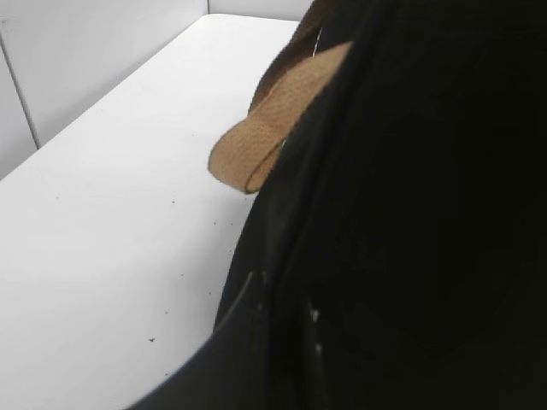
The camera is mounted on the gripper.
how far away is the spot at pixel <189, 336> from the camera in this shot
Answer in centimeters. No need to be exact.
The spot at pixel <189, 336> sits about 23 cm away.

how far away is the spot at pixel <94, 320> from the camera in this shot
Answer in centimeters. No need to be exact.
The spot at pixel <94, 320> sits about 23 cm away.

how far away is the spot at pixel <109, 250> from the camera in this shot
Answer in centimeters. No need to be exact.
The spot at pixel <109, 250> sits about 27 cm away.

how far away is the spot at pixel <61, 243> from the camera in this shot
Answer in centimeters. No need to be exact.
The spot at pixel <61, 243> sits about 27 cm away.

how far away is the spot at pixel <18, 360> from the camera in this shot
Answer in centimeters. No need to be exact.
The spot at pixel <18, 360> sits about 21 cm away.

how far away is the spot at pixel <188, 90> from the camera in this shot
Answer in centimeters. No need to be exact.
The spot at pixel <188, 90> sits about 44 cm away.

